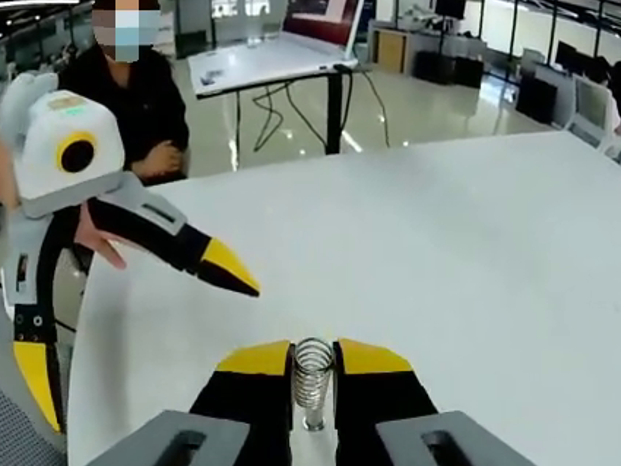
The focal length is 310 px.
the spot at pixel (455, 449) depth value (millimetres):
46
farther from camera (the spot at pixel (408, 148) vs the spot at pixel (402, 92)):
spot at pixel (402, 92)
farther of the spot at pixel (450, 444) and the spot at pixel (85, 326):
spot at pixel (85, 326)
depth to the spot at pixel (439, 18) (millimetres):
3844
